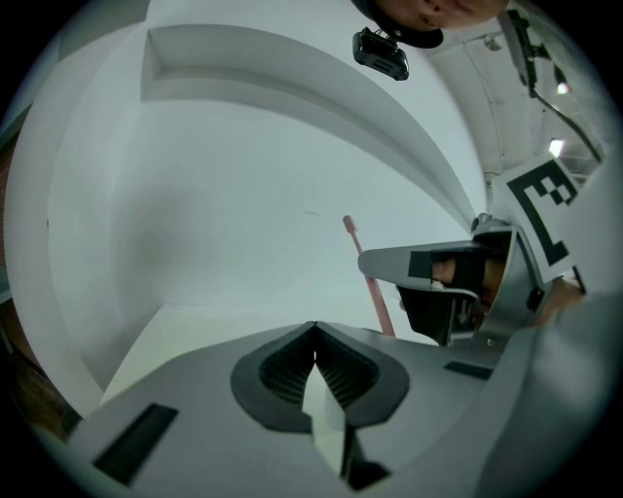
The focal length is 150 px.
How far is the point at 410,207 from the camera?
2.202ft

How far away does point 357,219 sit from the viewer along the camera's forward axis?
1.708ft

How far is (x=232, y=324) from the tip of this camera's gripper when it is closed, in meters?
0.305

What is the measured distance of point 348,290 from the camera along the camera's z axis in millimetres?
561

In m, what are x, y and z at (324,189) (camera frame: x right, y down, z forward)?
(0.040, -0.191, 0.442)

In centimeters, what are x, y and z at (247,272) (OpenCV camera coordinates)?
(-17.7, 6.5, 38.3)

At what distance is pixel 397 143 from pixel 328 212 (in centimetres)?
54.4

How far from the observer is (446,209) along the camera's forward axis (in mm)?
948

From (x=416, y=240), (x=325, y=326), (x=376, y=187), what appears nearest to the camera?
(x=325, y=326)

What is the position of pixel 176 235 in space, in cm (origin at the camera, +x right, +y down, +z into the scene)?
(-33.5, -3.4, 28.7)

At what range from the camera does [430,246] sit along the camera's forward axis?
0.302 ft

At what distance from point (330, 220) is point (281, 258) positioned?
198 millimetres

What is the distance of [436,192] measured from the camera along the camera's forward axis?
813 mm

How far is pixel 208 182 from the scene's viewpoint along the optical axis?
0.985ft

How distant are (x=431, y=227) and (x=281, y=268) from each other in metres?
1.015

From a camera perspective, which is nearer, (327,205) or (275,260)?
(275,260)

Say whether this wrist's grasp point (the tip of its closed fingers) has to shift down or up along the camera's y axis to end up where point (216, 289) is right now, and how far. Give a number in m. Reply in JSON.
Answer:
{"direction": "down", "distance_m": 0.055}

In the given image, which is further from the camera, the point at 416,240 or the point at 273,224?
the point at 416,240

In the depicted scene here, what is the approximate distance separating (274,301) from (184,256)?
28.3cm

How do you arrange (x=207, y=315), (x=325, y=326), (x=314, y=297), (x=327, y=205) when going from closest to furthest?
1. (x=325, y=326)
2. (x=207, y=315)
3. (x=327, y=205)
4. (x=314, y=297)

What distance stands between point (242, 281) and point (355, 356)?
0.383m

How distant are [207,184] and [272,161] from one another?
17.7 centimetres

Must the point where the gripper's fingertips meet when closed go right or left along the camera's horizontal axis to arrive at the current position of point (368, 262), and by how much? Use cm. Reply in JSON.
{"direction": "right", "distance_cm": 4.8}

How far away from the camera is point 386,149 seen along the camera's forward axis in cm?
53.5

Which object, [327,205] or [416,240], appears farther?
[416,240]

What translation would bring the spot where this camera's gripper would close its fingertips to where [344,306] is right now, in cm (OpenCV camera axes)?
(10.0, 14.0, 35.8)

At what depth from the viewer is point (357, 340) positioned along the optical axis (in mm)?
75
